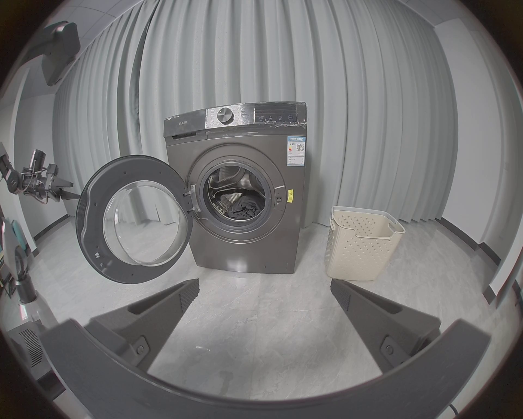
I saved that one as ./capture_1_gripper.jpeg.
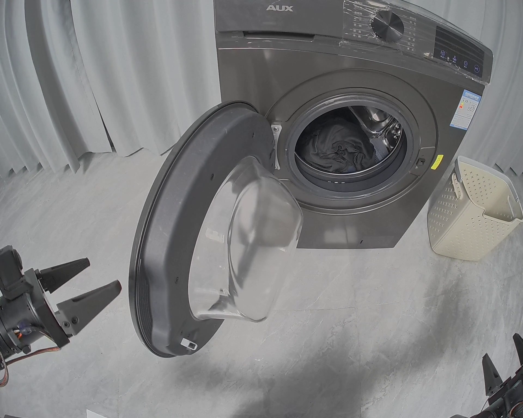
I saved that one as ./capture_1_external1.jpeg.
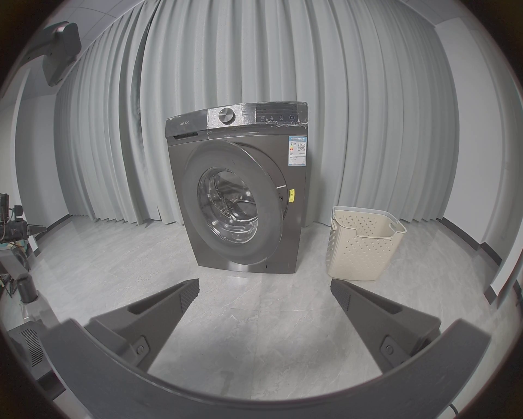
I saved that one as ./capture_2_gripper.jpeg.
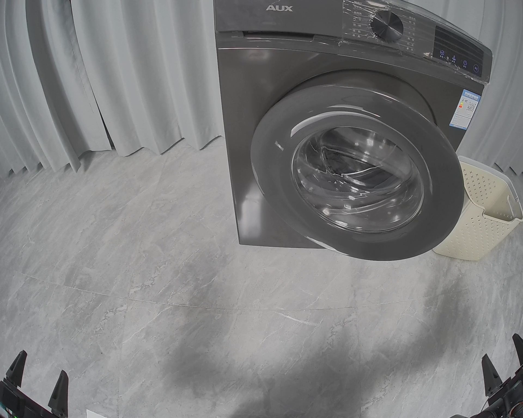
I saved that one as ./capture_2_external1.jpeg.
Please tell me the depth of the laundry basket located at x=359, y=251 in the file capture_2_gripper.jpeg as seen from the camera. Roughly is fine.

around 60 centimetres

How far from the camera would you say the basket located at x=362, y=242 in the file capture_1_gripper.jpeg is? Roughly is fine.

around 58 centimetres

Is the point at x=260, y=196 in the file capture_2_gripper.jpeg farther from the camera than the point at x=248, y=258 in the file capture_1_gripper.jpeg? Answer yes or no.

no

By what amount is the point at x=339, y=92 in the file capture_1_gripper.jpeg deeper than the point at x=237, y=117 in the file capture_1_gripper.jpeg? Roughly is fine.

around 31 centimetres

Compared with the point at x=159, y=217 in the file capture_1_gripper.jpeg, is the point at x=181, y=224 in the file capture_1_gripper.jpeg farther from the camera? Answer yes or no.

no

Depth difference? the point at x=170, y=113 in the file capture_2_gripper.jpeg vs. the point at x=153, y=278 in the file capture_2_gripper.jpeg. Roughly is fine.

around 23 centimetres

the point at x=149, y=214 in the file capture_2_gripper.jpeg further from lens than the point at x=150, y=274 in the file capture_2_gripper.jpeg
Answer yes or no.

yes

